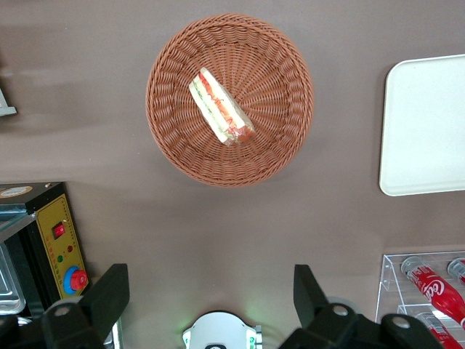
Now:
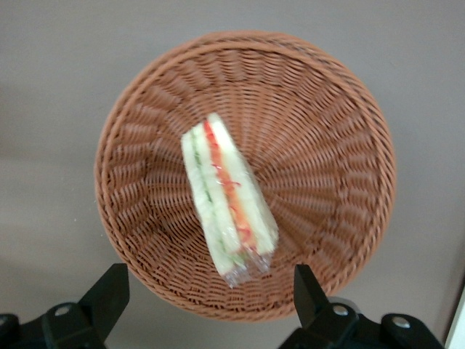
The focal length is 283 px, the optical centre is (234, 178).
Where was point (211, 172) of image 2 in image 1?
[208, 98]
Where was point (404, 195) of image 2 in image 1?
[330, 92]
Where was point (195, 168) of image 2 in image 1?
[199, 99]
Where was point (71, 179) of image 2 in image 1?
[131, 129]
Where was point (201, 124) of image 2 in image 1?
[197, 76]
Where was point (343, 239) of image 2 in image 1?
[294, 125]
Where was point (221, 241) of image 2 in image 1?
[220, 128]
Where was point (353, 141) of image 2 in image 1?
[285, 64]
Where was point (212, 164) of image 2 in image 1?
[208, 94]
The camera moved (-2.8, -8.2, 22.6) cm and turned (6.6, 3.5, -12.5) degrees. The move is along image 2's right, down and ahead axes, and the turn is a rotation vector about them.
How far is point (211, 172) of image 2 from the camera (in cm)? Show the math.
In image 1: (208, 98)
Lens distortion: small
Corrected for the turn = (208, 98) rotated by (-6.6, -3.5, 12.5) degrees = (206, 126)
Shift in y = 126 - 172 = -46 px
Pixels from centre = 126 - 178 = -52 px
Depth = (focal length * move down - pixels from centre * move ahead) / shift = (283 * (-8.2) - (-52) * 22.6) / (-46) = (-2320.6 - (-1175.2)) / (-46) = -1145.4 / (-46) = 24.9 cm
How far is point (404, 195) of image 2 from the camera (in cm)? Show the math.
In image 1: (330, 92)
Lens distortion: small
Corrected for the turn = (330, 92) rotated by (-6.6, -3.5, 12.5) degrees = (321, 147)
Shift in x = 321 - 404 = -83 px
Pixels from centre = 321 - 234 = 87 px
Depth = (focal length * move right - pixels from centre * move ahead) / shift = (283 * (-2.8) - 87 * 22.6) / (-83) = (-792.4 - 1966.2) / (-83) = -2758.6 / (-83) = 33.2 cm
